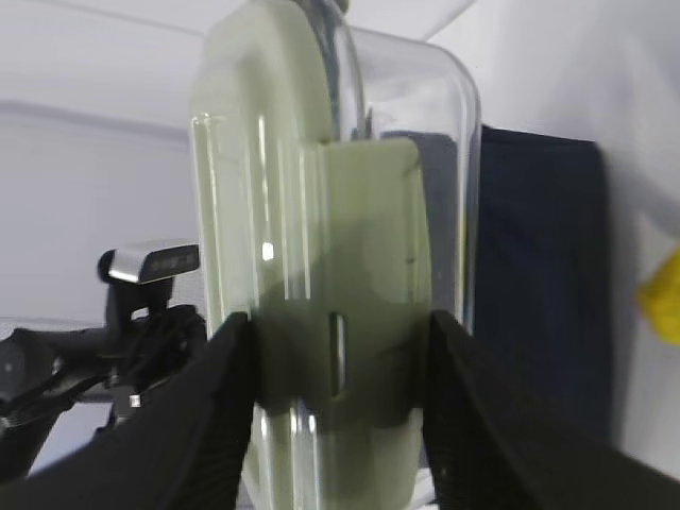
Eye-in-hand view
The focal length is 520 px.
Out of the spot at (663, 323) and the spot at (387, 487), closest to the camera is the spot at (387, 487).
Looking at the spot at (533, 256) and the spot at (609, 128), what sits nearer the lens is the spot at (533, 256).
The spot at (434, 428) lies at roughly 10.2 centimetres from the camera.
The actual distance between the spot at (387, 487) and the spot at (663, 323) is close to 22.8 centimetres.
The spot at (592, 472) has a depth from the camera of 6.2 centimetres.
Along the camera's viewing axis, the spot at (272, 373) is 10.4 centimetres out.
